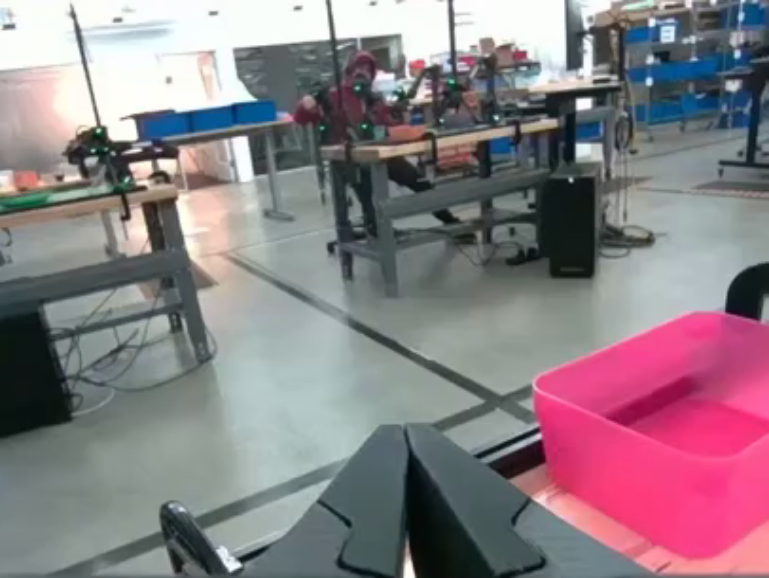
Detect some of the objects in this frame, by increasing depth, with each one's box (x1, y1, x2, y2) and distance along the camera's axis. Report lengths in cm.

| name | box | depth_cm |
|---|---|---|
| wooden top workbench | [320, 119, 559, 163] | 328.6 |
| blue storage bin | [134, 114, 189, 142] | 346.5 |
| black computer tower | [536, 163, 602, 279] | 349.4 |
| blue storage bin | [188, 106, 235, 133] | 358.4 |

